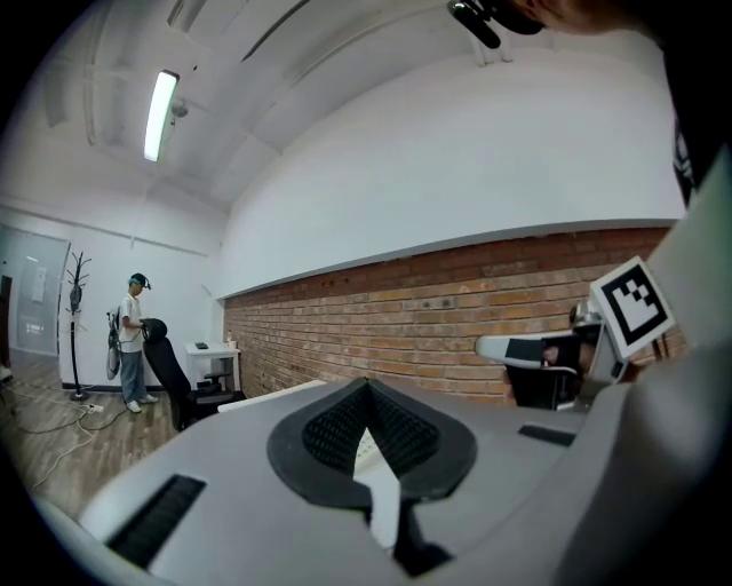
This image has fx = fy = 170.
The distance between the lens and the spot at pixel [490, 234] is 54.0 cm.
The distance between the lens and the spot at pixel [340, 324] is 100.5 cm.
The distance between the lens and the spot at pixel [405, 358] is 77.2 cm.
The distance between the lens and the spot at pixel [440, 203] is 62.9 cm.
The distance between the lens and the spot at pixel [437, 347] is 70.3 cm.
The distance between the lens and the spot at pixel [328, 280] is 109.8 cm.
